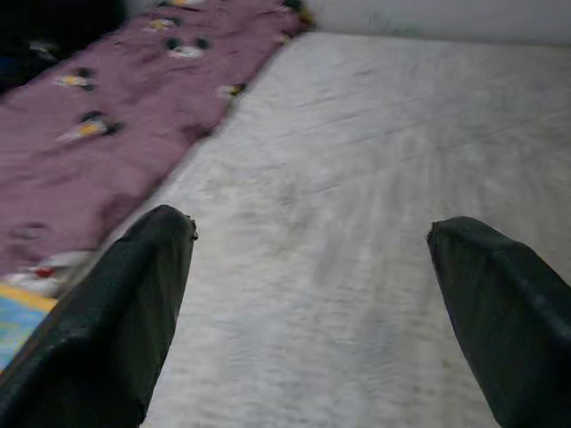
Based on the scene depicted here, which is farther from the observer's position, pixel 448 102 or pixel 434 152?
pixel 448 102

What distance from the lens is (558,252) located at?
0.502 meters

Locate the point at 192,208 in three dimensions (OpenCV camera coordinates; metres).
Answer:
(-0.154, -0.006, 0.603)

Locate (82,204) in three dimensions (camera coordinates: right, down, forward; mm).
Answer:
(-320, -12, 576)

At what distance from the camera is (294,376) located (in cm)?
39.1

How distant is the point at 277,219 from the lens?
0.571m

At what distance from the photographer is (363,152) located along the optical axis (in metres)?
0.697

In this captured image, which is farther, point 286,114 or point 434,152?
point 286,114

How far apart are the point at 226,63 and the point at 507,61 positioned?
75.9cm

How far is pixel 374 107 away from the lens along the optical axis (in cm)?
82.4

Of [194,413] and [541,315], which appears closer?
[541,315]

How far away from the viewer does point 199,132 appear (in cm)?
75.4

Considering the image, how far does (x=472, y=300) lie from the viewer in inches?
3.25

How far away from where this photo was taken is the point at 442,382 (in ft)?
1.246

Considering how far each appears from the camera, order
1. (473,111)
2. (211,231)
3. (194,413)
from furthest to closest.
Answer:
(473,111) > (211,231) > (194,413)

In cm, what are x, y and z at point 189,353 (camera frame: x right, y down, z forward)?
(-10.9, 16.1, 41.6)

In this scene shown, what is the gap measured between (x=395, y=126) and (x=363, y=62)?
1.121 feet

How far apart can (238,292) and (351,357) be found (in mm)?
161

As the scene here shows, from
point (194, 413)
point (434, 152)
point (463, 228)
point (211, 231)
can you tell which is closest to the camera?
point (463, 228)

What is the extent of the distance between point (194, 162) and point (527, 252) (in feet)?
2.207

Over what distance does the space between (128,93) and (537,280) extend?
0.990 meters

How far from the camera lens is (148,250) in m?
0.073
